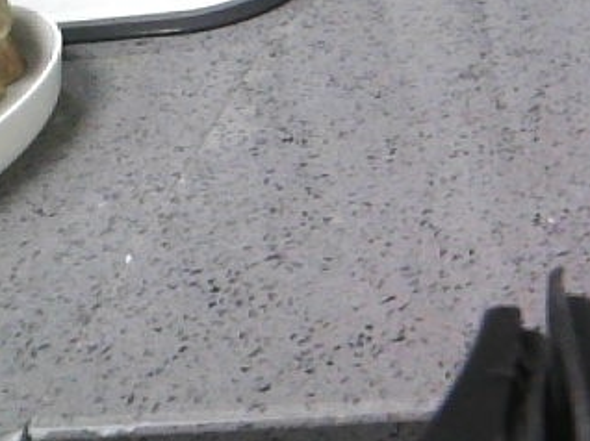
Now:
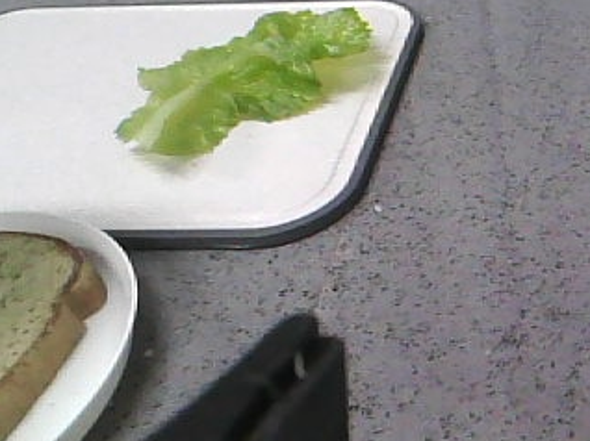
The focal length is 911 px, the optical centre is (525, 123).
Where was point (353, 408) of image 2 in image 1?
[286, 140]
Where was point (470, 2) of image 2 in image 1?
out of view
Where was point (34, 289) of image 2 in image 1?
out of view
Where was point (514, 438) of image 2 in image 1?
[470, 147]
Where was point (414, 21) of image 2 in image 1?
out of view
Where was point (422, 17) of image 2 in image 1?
out of view
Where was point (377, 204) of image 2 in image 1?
out of view
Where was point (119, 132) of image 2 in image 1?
out of view
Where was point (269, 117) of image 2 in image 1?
out of view
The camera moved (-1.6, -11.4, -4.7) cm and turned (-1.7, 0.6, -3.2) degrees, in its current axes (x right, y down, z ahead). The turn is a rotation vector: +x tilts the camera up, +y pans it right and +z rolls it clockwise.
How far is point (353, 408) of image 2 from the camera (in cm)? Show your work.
Match in image 1: (286, 140)
Lens distortion: small
Corrected for the turn = (286, 140) rotated by (1.7, -0.6, 3.2) degrees = (276, 99)
Disparity in y = 99 - 408 = -309 px
Pixels from centre = 99 - 123 = -24 px
Depth = (focal length * move down - pixels from centre * move ahead) / disparity = (911 * (-11.4) - (-24) * (-4.7)) / (-309) = (-10385.4 - 112.8) / (-309) = -10498.2 / (-309) = 34.0 cm
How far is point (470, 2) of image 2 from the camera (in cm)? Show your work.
Match in image 1: out of view, so can't triangulate
Depth by eye: about 62.2 cm
